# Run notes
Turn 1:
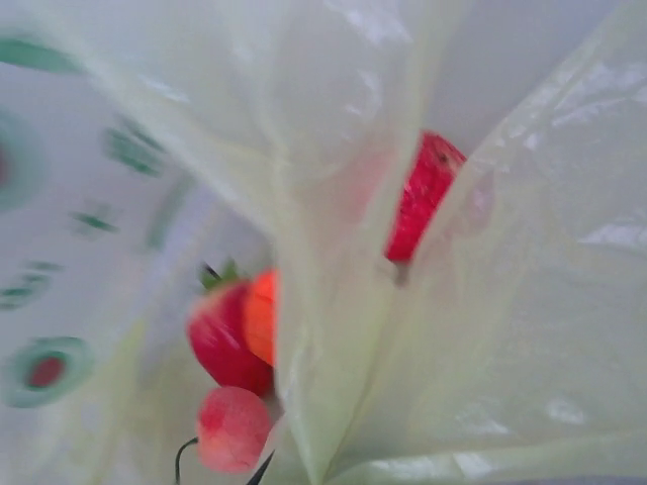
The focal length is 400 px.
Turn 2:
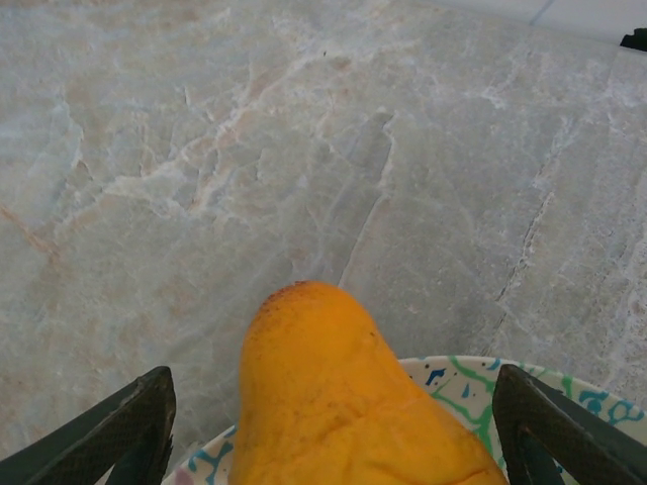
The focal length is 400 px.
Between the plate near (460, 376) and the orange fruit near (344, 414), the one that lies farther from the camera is the plate.
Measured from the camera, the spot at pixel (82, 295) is 5 inches away.
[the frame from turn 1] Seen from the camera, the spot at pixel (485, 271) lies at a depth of 7 inches.
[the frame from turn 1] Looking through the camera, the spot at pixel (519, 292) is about 7 inches away.
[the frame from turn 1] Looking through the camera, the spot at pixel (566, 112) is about 9 inches away.
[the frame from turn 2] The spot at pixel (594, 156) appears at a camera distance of 7 inches.
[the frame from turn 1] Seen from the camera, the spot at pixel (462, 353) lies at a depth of 7 inches.
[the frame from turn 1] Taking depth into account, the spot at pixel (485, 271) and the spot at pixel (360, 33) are 8 inches apart.
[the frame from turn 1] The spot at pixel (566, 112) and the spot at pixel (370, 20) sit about 6 inches from each other.
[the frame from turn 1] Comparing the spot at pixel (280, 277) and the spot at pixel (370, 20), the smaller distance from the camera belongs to the spot at pixel (280, 277).
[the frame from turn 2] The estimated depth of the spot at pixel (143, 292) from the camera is 5 inches.
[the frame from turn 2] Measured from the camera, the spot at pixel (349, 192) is 6 inches away.
